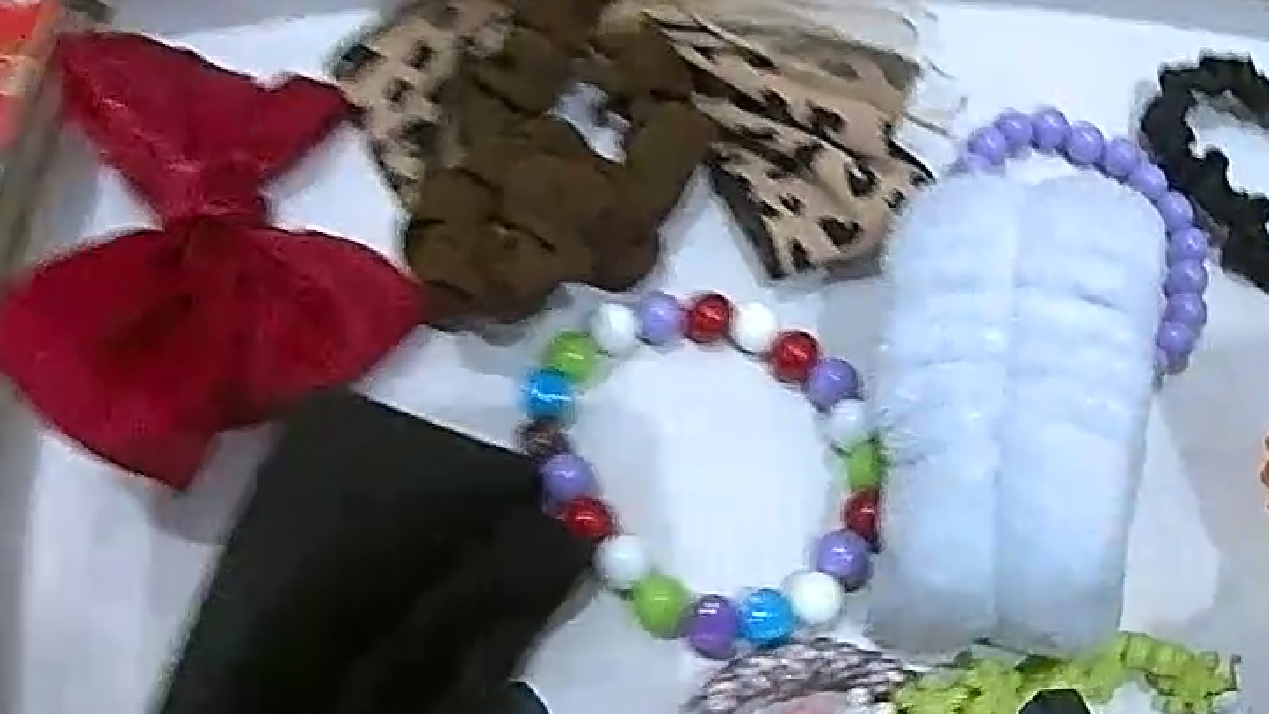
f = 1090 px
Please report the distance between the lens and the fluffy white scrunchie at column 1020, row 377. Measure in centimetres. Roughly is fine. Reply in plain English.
Measured from the camera, the fluffy white scrunchie at column 1020, row 377 is 17 cm away.

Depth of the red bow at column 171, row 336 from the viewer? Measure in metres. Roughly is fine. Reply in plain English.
In this image, the depth of the red bow at column 171, row 336 is roughly 0.17 m.

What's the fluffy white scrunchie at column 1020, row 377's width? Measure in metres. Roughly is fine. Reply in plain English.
The fluffy white scrunchie at column 1020, row 377 measures 0.04 m across.

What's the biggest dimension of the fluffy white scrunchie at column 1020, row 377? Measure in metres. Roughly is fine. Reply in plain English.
The physical length of the fluffy white scrunchie at column 1020, row 377 comes to roughly 0.08 m.

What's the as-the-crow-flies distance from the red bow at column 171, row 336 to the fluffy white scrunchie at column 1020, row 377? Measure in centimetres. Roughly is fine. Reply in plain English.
The 3D distance between the red bow at column 171, row 336 and the fluffy white scrunchie at column 1020, row 377 comes to 14 cm.

